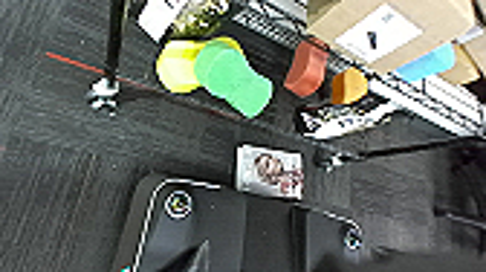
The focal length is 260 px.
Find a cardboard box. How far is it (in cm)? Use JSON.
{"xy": [368, 24], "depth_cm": 33.9}
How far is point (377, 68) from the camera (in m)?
0.41
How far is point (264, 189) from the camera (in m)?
0.94
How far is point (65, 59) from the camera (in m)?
0.74
